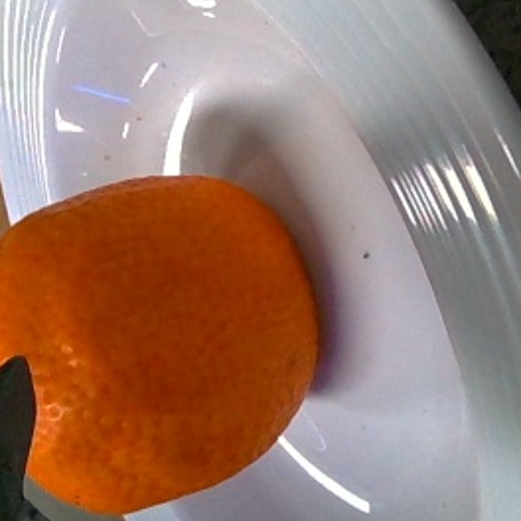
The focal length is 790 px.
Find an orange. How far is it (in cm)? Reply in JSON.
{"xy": [154, 304], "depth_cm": 14.0}
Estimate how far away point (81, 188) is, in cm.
21.8
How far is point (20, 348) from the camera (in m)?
0.141
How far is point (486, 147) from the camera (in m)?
0.079
